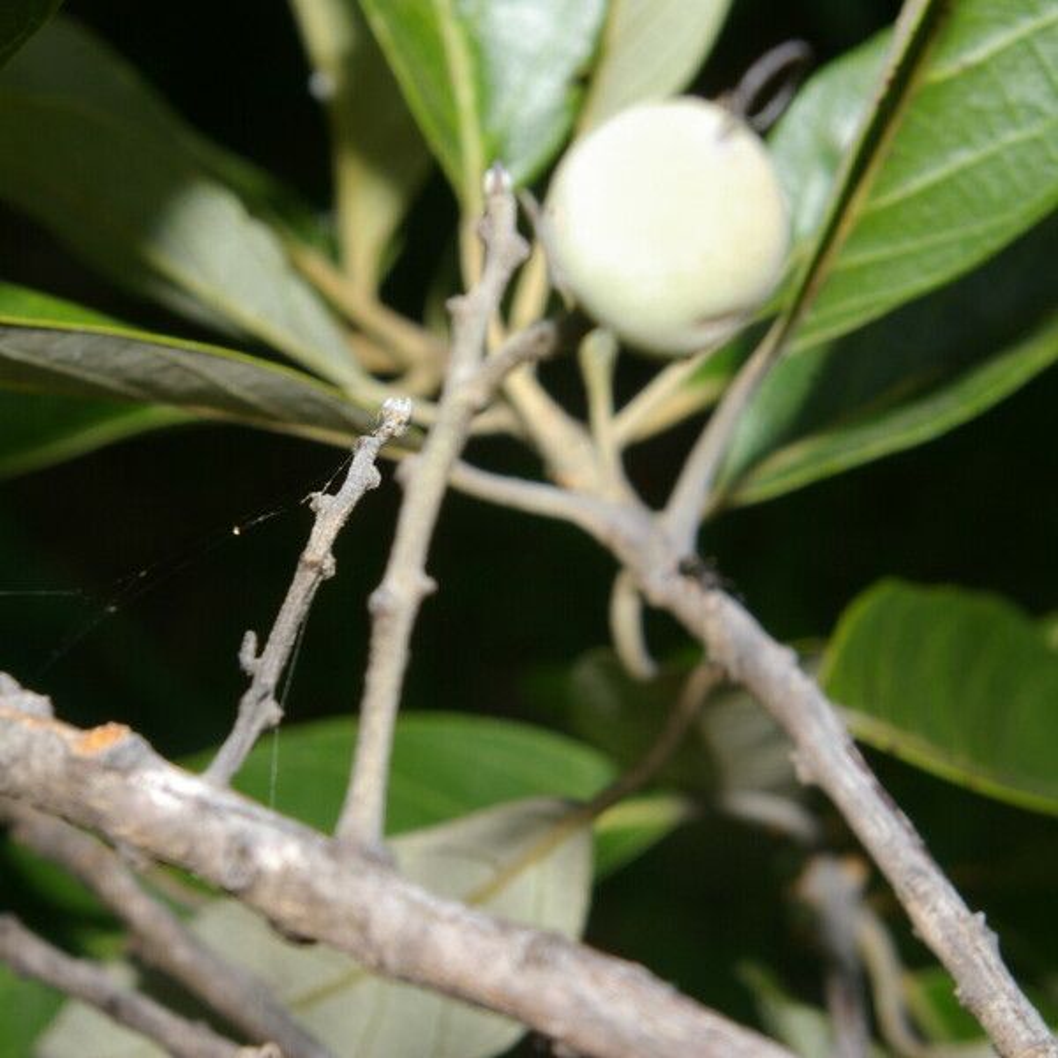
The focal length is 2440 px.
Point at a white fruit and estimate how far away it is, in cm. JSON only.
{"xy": [669, 224], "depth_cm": 17.6}
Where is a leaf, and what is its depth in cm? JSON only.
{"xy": [450, 776], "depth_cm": 25.1}
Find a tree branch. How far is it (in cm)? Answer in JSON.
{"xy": [427, 510], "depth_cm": 17.5}
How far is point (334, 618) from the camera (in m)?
0.31
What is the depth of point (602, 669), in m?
0.24
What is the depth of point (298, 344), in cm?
22.1
